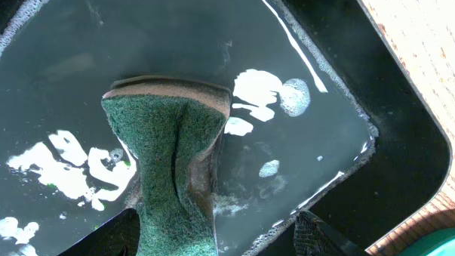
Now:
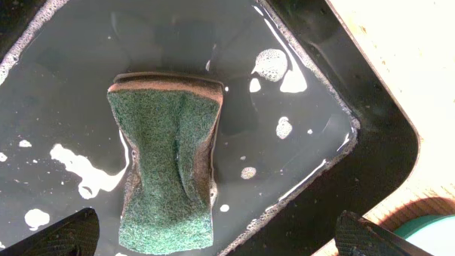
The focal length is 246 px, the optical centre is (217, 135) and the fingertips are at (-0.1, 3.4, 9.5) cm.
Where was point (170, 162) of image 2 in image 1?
[169, 176]
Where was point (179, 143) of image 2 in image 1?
[177, 154]
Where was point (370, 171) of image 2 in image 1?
[392, 183]
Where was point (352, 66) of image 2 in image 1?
[375, 67]
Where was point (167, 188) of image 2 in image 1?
[167, 204]
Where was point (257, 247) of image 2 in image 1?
out of view
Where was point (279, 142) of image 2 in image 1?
[292, 151]
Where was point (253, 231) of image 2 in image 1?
[260, 248]
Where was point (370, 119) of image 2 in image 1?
[392, 127]
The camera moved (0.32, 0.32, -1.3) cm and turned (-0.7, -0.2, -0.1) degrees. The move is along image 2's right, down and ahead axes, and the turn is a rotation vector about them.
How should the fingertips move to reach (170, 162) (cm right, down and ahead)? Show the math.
In image 1: (169, 176)
Lens distortion: small
Without the rotation = (169, 176) rotated by (0.7, 0.2, 0.1) degrees = (170, 173)
Shift in y = 173 - 162 = 11 px
Pixels from centre = 173 - 135 = 38 px
Depth = (focal length * move down - pixels from centre * move ahead) / shift = (246 * 0.32 - 38 * (-1.3)) / 11 = (78.72 - (-49.4)) / 11 = 128.12 / 11 = 11.6 cm
Right of the camera = (x - centre x) * depth / focal length = (170 - 217) * 11.6 / 246 = -2.2 cm
Down from the camera = (y - centre y) * depth / focal length = (162 - 135) * 11.6 / 246 = 1.3 cm
Offset = (right, down, depth) - fingertips = (-2.2, 1.3, 11.6) - (-0.1, 3.4, 9.5) = (-2.1, -2.1, 2.1) cm
Would closing now pinch that exact spot? no
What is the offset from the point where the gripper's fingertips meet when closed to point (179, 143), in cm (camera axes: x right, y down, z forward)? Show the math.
In image 1: (177, 154)
Lens distortion: small
Without the rotation = (177, 154) rotated by (0.7, 0.2, 0.1) degrees = (178, 151)
Shift in y = 151 - 143 = 8 px, too small to triangulate
Estimated depth ≈ 11.5 cm
Right of the camera = (x - centre x) * depth / focal length = (179 - 217) * 11.5 / 246 = -1.8 cm
Down from the camera = (y - centre y) * depth / focal length = (143 - 135) * 11.5 / 246 = 0.4 cm
Offset = (right, down, depth) - fingertips = (-1.8, 0.4, 11.5) - (-0.1, 3.4, 9.5) = (-1.7, -3.0, 2.0) cm
Would closing now pinch that exact spot? no
